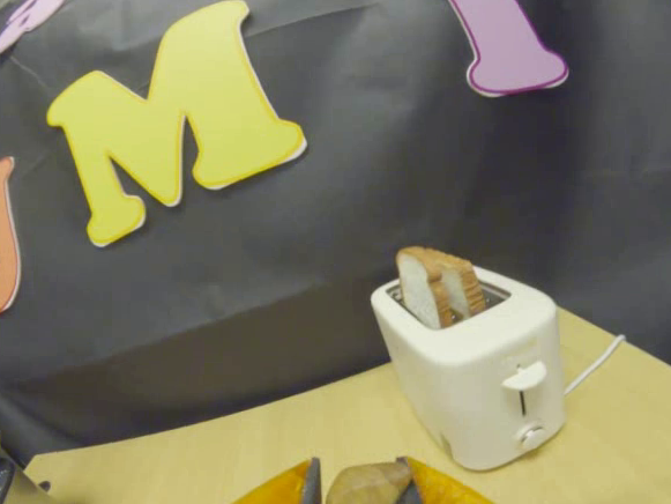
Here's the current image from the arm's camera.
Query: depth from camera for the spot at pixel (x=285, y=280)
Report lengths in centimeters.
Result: Approximately 47.6 centimetres.
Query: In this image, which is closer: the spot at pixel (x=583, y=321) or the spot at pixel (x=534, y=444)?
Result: The spot at pixel (x=534, y=444).
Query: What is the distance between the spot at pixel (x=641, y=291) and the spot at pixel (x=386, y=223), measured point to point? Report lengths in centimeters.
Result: Approximately 42.2 centimetres.
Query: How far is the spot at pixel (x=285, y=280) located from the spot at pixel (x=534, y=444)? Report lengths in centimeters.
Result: Approximately 35.4 centimetres.
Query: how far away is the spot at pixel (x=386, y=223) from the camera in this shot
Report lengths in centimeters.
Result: Approximately 46.0 centimetres.
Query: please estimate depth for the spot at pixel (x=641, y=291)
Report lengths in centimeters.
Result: Approximately 45.0 centimetres.
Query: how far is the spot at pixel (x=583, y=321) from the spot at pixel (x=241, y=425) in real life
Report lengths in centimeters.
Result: Approximately 52.5 centimetres.
